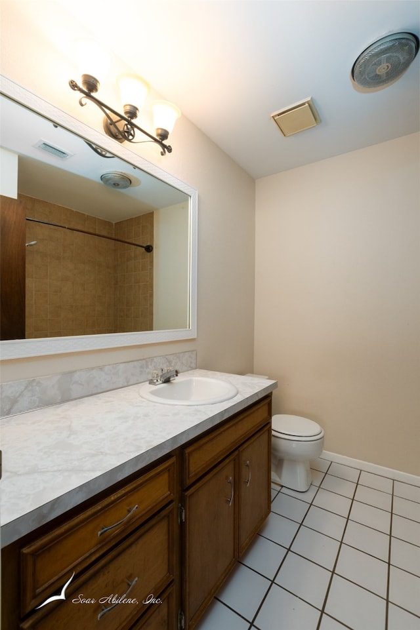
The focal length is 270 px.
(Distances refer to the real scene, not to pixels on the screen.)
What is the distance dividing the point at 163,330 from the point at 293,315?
4.25ft

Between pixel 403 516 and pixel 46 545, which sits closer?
pixel 46 545

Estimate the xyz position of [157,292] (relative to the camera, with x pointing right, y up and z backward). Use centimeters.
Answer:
(-30, 13, -155)

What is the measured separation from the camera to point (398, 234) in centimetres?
196

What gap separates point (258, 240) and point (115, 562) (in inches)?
94.3

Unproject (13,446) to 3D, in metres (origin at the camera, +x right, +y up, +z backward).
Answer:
(-0.54, -0.36, -0.74)

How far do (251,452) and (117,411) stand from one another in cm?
68

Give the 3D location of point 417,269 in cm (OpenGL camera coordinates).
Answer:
(144, 32, -189)

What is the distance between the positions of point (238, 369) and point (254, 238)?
1.22 m

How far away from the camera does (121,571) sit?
0.70 metres

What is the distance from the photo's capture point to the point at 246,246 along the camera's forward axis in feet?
7.92

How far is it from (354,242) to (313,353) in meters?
0.93

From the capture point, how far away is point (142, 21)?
1.18 metres

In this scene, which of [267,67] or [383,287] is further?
[383,287]

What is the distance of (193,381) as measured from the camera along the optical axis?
154cm

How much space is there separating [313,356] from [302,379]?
225 mm

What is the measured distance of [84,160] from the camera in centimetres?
121

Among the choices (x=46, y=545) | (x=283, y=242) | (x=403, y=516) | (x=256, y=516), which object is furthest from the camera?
(x=283, y=242)

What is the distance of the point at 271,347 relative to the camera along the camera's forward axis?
2494mm

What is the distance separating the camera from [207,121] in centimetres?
180

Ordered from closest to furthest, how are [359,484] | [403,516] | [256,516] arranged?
[256,516], [403,516], [359,484]

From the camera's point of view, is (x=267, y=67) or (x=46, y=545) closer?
(x=46, y=545)

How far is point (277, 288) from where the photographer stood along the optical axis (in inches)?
97.0
